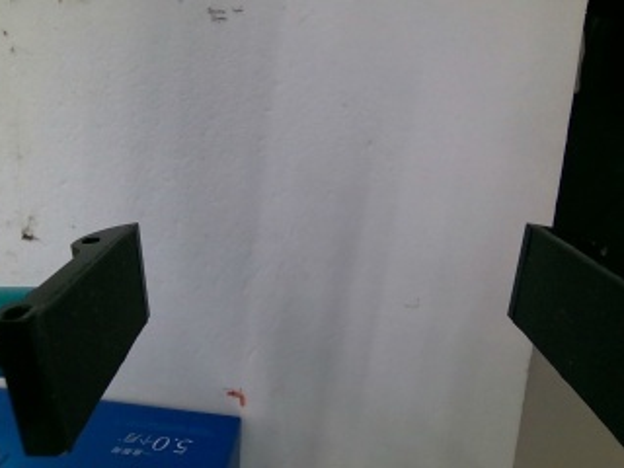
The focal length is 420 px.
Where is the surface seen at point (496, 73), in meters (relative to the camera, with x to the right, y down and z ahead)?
(0.084, -0.073, 0.196)

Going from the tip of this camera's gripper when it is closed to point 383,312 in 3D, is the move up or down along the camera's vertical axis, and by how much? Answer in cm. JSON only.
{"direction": "down", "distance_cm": 3.3}

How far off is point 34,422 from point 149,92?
0.557 feet

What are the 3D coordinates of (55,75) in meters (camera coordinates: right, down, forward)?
(-0.124, -0.077, 0.196)

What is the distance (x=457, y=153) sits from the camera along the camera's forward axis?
0.201m

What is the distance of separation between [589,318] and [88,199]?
207mm

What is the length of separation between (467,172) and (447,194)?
0.043ft

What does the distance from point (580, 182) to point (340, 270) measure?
0.641 feet

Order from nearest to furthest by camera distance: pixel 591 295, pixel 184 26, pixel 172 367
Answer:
1. pixel 591 295
2. pixel 184 26
3. pixel 172 367

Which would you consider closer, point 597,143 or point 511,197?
point 511,197

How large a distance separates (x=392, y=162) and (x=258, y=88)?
0.072m

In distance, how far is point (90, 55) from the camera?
19.5cm

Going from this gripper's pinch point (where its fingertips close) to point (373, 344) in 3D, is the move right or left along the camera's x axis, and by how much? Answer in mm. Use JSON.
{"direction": "right", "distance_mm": 26}

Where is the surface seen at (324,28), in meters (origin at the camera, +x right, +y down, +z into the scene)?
(0.006, -0.094, 0.193)

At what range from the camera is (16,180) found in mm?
203

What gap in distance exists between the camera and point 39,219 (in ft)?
0.675

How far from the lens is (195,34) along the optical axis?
0.635 feet

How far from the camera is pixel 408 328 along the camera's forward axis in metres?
0.212

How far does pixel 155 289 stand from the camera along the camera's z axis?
0.690ft

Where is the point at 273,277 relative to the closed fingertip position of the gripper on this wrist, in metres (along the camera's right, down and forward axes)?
(-0.023, 0.015, 0.096)

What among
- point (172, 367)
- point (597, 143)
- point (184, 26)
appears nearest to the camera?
point (184, 26)

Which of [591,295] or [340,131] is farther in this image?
[340,131]

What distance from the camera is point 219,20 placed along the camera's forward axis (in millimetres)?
193

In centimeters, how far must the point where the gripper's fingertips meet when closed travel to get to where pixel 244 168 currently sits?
10.4

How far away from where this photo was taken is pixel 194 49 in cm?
19.4

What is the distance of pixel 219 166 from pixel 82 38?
0.089m

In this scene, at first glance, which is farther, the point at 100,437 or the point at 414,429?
the point at 414,429
